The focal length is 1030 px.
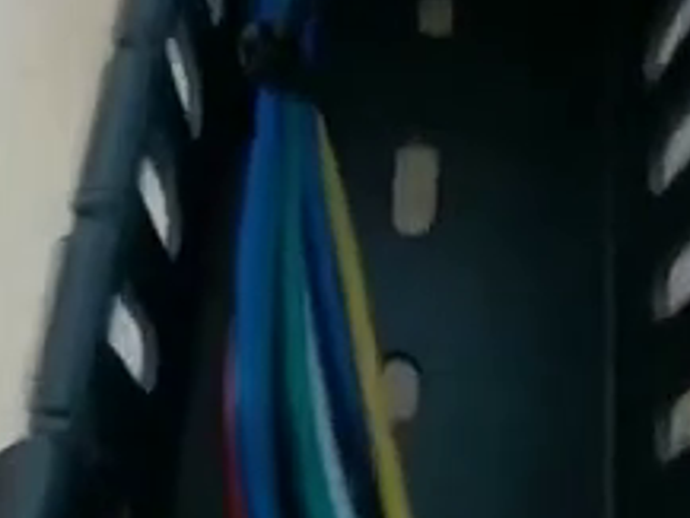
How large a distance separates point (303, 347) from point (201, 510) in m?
0.020

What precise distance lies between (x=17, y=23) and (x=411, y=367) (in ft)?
0.213

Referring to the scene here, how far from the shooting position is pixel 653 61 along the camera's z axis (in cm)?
12.3

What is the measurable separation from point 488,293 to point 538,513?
2.5cm

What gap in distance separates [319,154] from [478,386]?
0.105ft

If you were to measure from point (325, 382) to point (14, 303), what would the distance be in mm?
37

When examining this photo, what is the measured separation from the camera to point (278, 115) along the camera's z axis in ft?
0.387

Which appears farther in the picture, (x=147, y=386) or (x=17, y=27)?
(x=17, y=27)

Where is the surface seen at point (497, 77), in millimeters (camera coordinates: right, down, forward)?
(19, -22, 129)

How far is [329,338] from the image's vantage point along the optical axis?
11.0 cm

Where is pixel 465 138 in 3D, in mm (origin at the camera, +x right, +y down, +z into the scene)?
(15, -15, 126)

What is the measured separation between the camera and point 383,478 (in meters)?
0.107

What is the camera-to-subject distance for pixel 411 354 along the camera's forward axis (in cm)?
11.6

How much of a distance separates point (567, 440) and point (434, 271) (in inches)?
0.95

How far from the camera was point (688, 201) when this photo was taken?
0.108m

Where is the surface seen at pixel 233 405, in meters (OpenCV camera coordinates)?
(-0.012, 0.015, 0.108)

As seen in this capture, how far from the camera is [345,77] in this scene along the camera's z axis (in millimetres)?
127

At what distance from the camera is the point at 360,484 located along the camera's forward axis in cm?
10.6

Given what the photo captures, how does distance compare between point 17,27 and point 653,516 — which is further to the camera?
point 17,27

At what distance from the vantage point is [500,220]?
12.2cm
